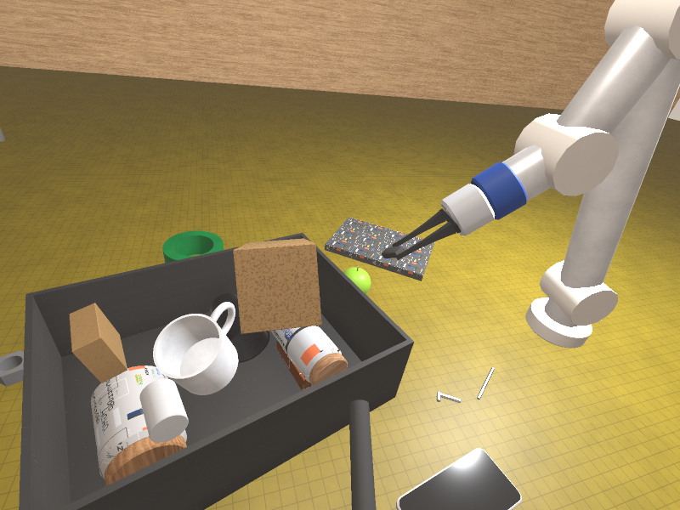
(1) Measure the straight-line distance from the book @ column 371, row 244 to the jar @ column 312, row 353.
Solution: 0.424 meters.
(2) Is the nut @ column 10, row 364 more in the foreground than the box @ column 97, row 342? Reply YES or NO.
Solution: NO.
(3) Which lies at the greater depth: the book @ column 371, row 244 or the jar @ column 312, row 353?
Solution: The book.
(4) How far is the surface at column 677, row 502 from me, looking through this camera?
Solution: 0.452 meters.
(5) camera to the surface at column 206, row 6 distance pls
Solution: 2.137 meters.
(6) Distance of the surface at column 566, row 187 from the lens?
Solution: 0.459 meters.
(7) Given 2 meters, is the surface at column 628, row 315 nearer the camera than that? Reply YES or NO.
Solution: YES.
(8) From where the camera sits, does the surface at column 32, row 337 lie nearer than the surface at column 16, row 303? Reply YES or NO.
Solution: YES.
